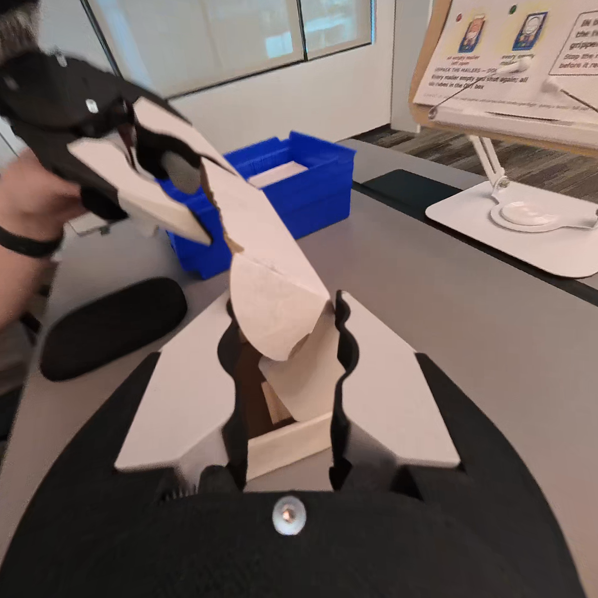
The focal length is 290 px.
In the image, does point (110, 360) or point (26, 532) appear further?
point (110, 360)

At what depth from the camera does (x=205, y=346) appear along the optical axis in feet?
0.307

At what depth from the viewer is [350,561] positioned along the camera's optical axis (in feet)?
0.141

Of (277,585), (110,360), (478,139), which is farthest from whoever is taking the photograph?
(478,139)

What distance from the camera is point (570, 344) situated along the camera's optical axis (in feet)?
0.866

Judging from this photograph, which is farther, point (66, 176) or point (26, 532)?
point (66, 176)

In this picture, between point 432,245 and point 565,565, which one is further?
point 432,245

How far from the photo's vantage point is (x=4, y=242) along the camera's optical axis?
276 mm

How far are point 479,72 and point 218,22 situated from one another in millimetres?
2875

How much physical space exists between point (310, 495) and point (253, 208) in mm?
149

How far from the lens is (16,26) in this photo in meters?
0.174

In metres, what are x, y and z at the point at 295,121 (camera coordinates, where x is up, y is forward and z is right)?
(1.696, 2.892, -0.032)

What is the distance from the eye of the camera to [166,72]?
234.4 centimetres

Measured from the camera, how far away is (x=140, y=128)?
0.730 ft

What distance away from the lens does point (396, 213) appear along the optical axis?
1.604 feet

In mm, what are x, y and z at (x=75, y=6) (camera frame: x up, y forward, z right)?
(1898, 1974, -1462)

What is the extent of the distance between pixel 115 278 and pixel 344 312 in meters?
0.500

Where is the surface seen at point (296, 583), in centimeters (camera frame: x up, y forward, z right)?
(-4.2, 4.0, 0.0)

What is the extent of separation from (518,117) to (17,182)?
1.488 feet

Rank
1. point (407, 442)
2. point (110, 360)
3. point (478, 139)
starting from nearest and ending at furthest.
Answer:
point (407, 442) → point (110, 360) → point (478, 139)

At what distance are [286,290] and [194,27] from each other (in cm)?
308.2

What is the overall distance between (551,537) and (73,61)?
0.336 meters

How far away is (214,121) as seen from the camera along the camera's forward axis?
2598 mm
